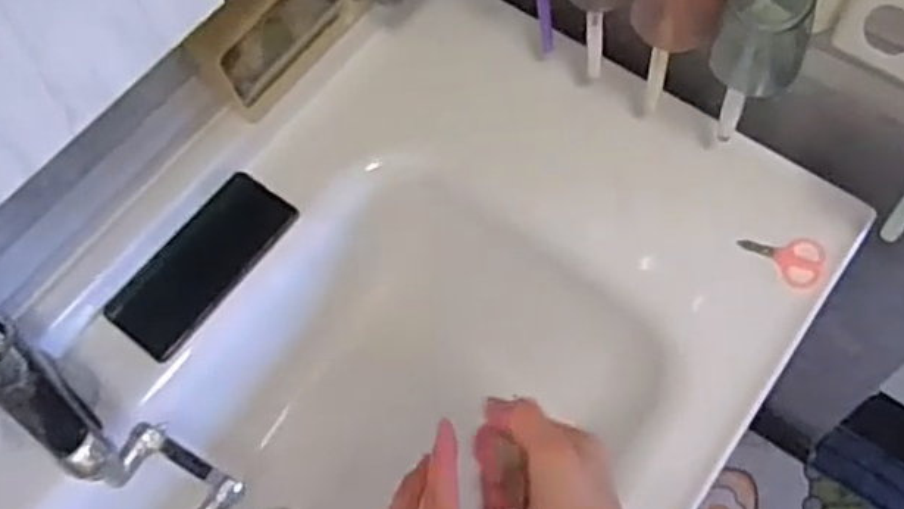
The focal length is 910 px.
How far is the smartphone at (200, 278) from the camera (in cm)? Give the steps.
Opposite edges: (269, 189), (130, 340)
Physical size across the line of sight: about 17.1 cm
Apparent size = sqrt((269 - 130)^2 + (340 - 189)^2) = 205 px
Depth = focal length * physical size / apparent size = 910 * 17.1 / 205 = 75.9 cm
